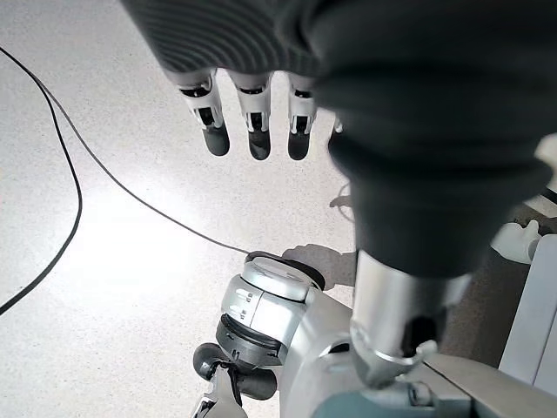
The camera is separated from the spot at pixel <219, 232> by 64.7 centimeters.
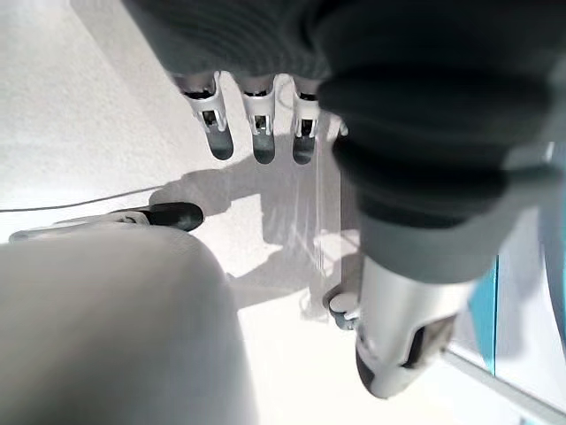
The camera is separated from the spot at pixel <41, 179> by 54.9 centimeters.
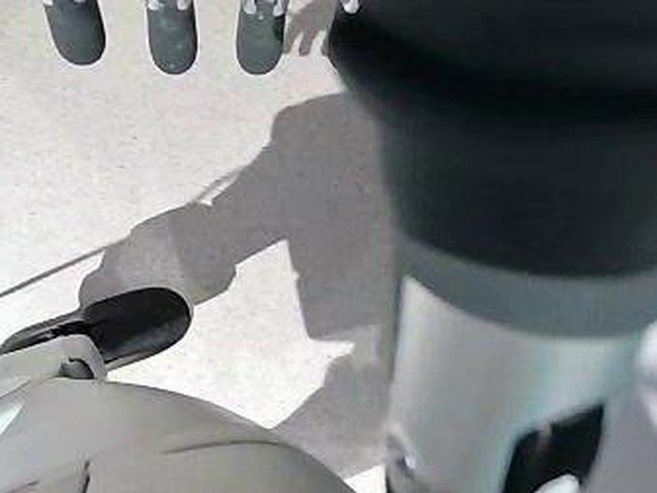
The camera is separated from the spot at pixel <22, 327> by 58.7 centimeters.
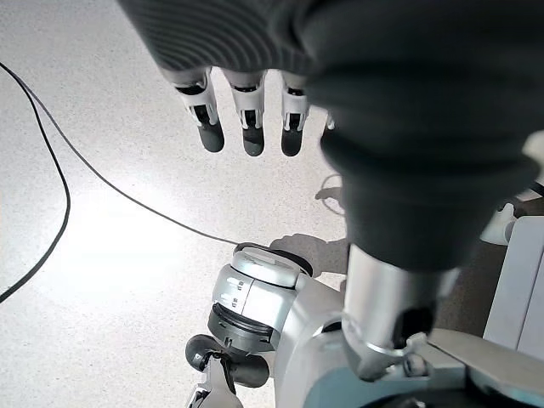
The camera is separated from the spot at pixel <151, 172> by 63.6 centimeters.
